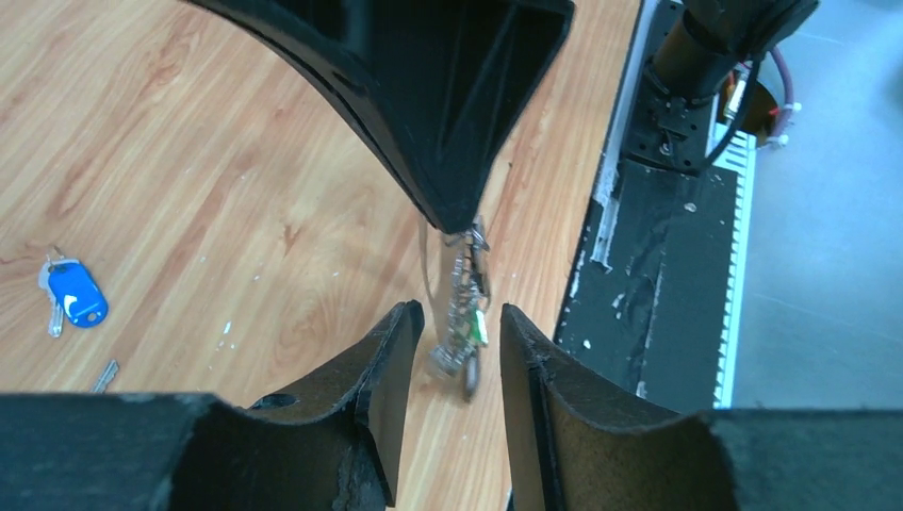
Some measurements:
Relative to the silver key at pixel [54, 327], is the gripper on the right or the left in this photo? Answer: right
Picture the camera frozen in place: which way must the blue-tagged key at pixel [80, 298] move to reach the horizontal centre of the image? Answer: right
Picture the gripper moving 34 mm forward the way it points: would its fingertips end up past the silver key at pixel [54, 327]? (yes/no) Answer: no
